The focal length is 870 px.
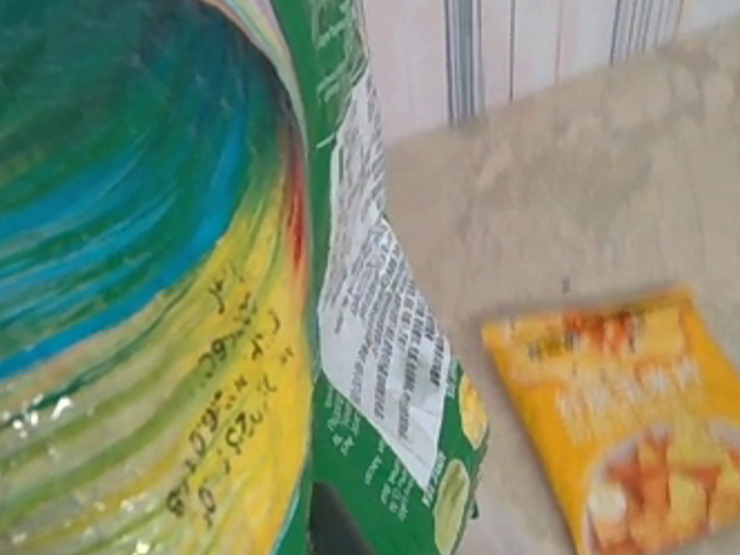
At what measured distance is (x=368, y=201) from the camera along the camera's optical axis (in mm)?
142

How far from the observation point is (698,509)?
1.654ft

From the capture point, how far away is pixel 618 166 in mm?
657

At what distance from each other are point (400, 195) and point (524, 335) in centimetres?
15.7

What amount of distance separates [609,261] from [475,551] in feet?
0.714

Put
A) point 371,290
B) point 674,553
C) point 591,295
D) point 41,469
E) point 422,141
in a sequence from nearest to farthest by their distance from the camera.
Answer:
1. point 41,469
2. point 371,290
3. point 674,553
4. point 591,295
5. point 422,141

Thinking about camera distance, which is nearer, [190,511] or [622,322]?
[190,511]

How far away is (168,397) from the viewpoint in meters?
0.056

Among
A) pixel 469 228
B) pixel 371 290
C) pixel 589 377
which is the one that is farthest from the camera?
pixel 469 228

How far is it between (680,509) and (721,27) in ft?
1.332

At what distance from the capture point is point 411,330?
0.150 meters

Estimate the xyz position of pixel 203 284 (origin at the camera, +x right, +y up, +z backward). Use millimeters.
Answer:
(-12, 0, -60)

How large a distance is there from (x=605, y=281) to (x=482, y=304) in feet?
0.266

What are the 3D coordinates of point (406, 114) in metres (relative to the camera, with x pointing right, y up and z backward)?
(0.027, 0.124, -0.669)

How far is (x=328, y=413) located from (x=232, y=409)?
55mm

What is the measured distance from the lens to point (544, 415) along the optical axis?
1.743 feet

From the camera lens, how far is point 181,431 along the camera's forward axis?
2.21 inches

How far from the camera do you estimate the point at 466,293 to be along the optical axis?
1.993ft

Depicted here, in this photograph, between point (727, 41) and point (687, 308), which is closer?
point (687, 308)

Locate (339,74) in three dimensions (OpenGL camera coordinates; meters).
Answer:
(-0.004, 0.026, -0.111)

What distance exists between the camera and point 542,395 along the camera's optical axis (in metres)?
0.537

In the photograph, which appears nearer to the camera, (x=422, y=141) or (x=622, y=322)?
(x=622, y=322)

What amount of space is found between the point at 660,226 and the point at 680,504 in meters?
0.200
